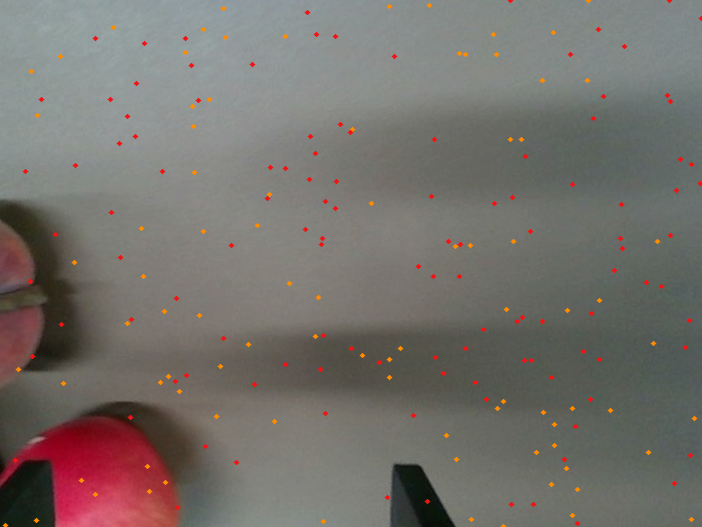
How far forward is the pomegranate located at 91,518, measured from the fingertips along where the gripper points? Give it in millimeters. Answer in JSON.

{"result_mm": 49}

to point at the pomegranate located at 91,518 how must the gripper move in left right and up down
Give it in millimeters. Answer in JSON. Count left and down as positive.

{"left_mm": 55, "down_mm": 42}

